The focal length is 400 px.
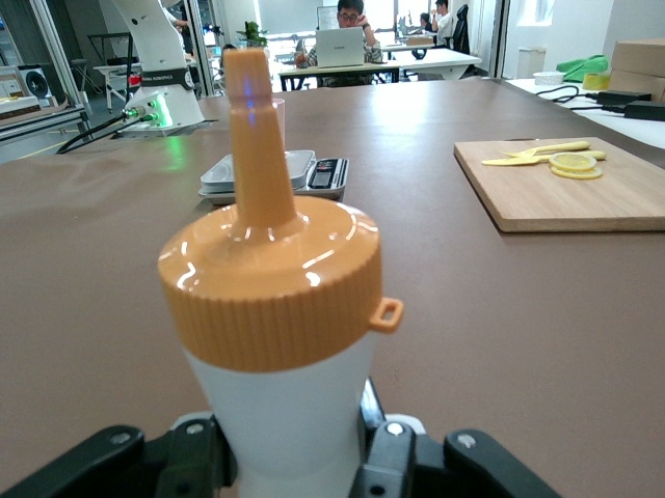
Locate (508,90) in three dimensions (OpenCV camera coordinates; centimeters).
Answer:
(55.5, -51.3, 127.7)

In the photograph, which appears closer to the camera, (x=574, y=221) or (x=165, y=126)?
(x=574, y=221)

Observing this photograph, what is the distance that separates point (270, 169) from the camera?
0.09 m

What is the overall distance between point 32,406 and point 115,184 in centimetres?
50.1

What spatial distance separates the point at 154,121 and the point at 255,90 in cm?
110.4

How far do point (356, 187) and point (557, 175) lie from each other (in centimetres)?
26.5

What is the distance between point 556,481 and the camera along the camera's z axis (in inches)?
7.59

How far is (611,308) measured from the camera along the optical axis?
30.3 centimetres

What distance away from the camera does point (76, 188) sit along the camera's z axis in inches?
26.42

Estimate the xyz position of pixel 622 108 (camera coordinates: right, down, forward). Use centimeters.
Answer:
(66.2, -32.8, 91.6)

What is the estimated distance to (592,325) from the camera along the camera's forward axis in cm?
28.9

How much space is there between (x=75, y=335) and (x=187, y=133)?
0.81 m

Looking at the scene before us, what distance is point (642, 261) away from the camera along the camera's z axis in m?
0.36

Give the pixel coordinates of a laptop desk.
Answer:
(358, 47)

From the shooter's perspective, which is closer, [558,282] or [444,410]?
[444,410]

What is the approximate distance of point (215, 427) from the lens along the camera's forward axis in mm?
119

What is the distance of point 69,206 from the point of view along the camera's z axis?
1.935 feet
